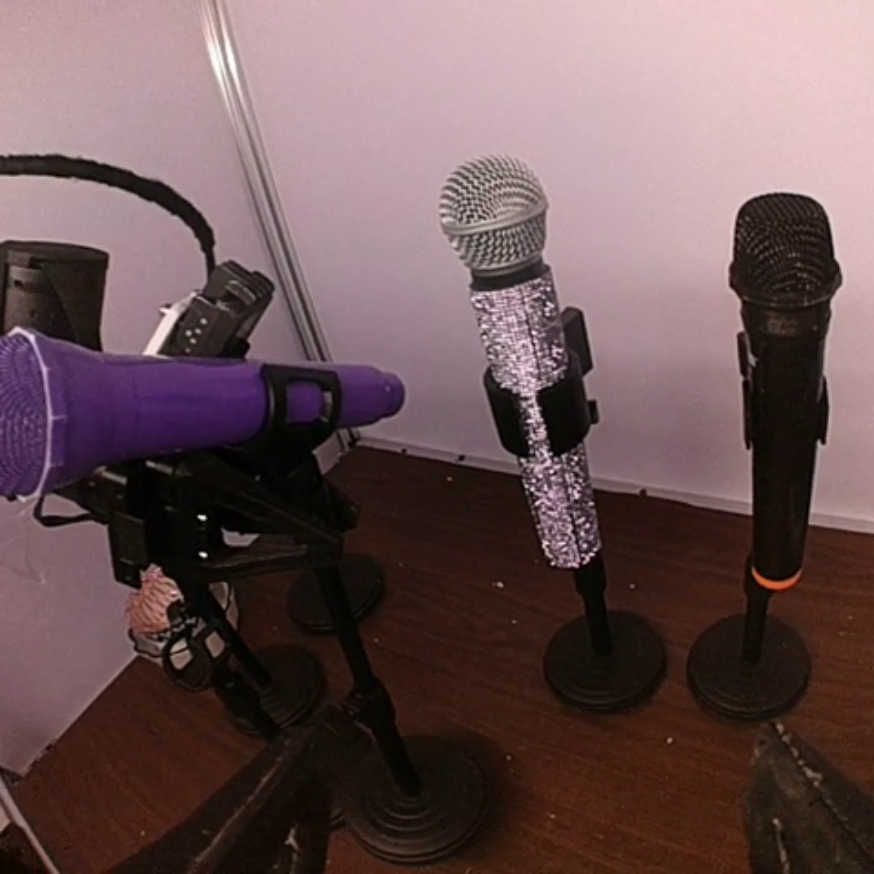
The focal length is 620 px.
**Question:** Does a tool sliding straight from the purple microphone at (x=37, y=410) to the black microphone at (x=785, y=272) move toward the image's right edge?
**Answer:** yes

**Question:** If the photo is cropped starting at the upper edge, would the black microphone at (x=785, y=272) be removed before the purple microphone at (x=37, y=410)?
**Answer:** yes

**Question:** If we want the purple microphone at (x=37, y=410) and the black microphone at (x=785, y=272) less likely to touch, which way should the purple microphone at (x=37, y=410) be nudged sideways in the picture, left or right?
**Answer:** left

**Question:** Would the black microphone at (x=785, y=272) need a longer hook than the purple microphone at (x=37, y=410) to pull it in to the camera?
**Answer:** yes

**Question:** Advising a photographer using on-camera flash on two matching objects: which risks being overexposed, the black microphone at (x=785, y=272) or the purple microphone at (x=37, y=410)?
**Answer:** the purple microphone

